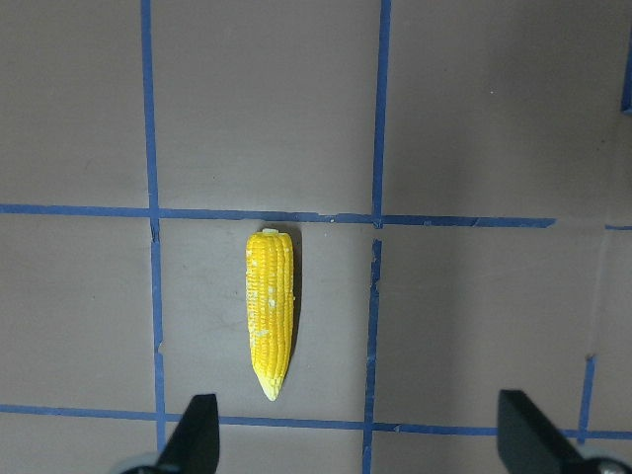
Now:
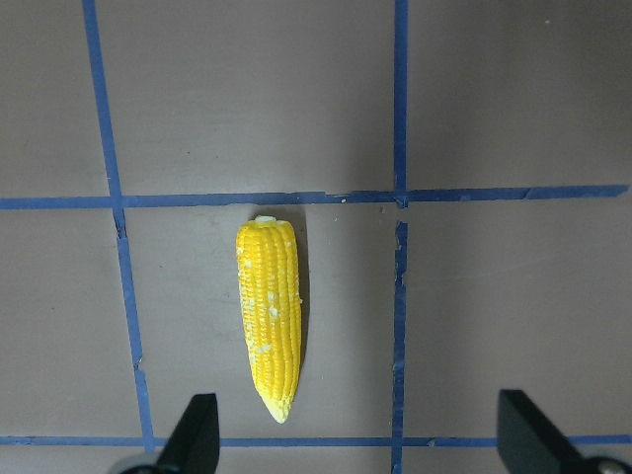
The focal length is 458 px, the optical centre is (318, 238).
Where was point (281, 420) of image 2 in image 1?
[272, 397]
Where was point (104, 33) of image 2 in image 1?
[157, 85]
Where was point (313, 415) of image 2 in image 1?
[299, 399]
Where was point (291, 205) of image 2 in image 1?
[291, 222]
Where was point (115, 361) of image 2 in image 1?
[139, 344]
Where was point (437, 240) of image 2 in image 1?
[405, 255]
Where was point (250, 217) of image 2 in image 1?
[258, 230]
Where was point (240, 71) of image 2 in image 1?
[258, 118]
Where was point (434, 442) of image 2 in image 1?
[399, 428]
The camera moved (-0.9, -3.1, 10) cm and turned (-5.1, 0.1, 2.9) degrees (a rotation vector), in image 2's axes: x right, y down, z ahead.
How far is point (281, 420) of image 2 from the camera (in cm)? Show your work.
Same point in image 1: (272, 397)
Lens distortion: small
Corrected for the turn = (272, 397) rotated by (5.1, -0.1, -2.9) degrees = (279, 355)
Parallax in y = 355 − 420 = -65 px
Pixels from centre = 355 − 238 = 117 px
Depth = (focal length × move down − pixels from centre × move ahead) ÷ parallax = (458 × (-3.1) − 117 × 10) ÷ (-65) = (-1419.8 − 1170) ÷ (-65) = -2589.8 ÷ (-65) = 39.8 cm
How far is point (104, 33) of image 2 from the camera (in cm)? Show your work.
Same point in image 1: (157, 85)
Lens distortion: small
Corrected for the turn = (157, 85) rotated by (5.1, -0.1, -2.9) degrees = (142, 47)
Parallax in x = 142 − 104 = 38 px
Pixels from centre = 142 − 318 = -176 px
Depth = (focal length × move right − pixels from centre × move ahead) ÷ parallax = (458 × (-0.9) − (-176) × 10) ÷ 38 = (-412.2 − (-1760)) ÷ 38 = 1347.8 ÷ 38 = 35.5 cm
